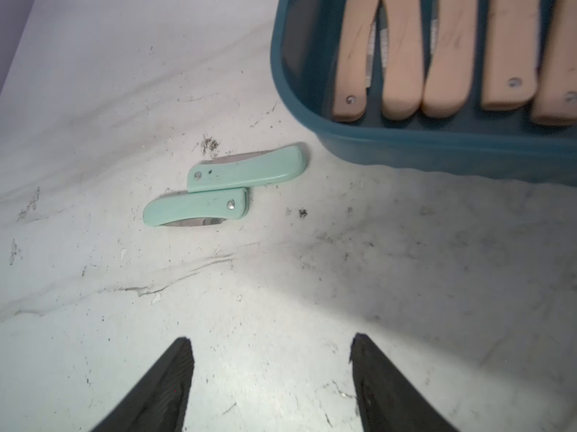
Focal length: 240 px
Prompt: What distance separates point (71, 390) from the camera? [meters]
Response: Depth: 0.198 meters.

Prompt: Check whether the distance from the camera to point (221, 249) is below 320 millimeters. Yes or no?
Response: yes

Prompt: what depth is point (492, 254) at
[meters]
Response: Around 0.139 meters.

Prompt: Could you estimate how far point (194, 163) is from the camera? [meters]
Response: Point (194, 163) sits about 0.203 meters away.

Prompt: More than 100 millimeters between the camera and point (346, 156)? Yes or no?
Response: yes

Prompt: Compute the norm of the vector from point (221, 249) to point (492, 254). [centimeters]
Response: The distance is about 16.5 centimeters.

